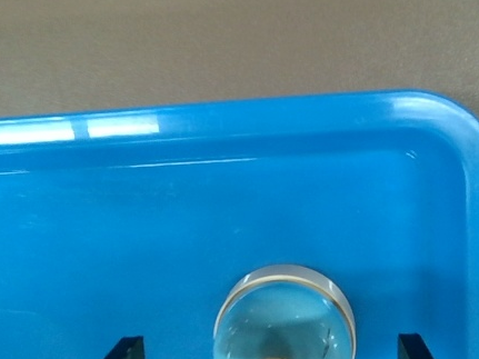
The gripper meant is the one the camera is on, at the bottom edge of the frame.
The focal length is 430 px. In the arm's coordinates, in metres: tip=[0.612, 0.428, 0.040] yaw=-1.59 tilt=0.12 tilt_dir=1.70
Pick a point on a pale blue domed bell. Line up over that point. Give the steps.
Pale blue domed bell: at (286, 353)
Going straight down, the gripper lands at: (272, 337)
Offset right in the image ≈ 0.006 m
Offset up in the image ≈ -0.005 m
Image right, in the arm's axes = (cos(yaw), sin(yaw)) = (cos(-1.59), sin(-1.59)) = (-0.019, -1.000)
Image up, in the arm's axes = (-sin(yaw), cos(yaw)) = (1.000, -0.019)
Move = offset right × image right + offset up × image up = 0.006 × (-0.019, -1.000) + (-0.005) × (1.000, -0.019) = (-0.005, -0.006) m
Goal = tip + move = (0.612, 0.428) + (-0.005, -0.006) = (0.607, 0.422) m
Length of the move = √((-0.005)² + (-0.006)²) = 0.008 m
Lined up already (within 0.02 m)? 0.008 < 0.02, so yes
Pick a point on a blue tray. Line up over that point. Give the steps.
Blue tray: at (163, 240)
Going straight down, the gripper lands at: (272, 337)
Offset right in the image ≈ -0.057 m
Offset up in the image ≈ 0.029 m
Image right, in the arm's axes = (cos(yaw), sin(yaw)) = (cos(-1.59), sin(-1.59)) = (-0.019, -1.000)
Image up, in the arm's axes = (-sin(yaw), cos(yaw)) = (1.000, -0.019)
Move = offset right × image right + offset up × image up = -0.057 × (-0.019, -1.000) + 0.029 × (1.000, -0.019) = (0.030, 0.056) m
Goal = tip + move = (0.612, 0.428) + (0.030, 0.056) = (0.642, 0.484) m
Length of the move = √(0.030² + 0.056²) = 0.064 m
Lined up already (within 0.02 m)? 0.064 ≥ 0.02, so no
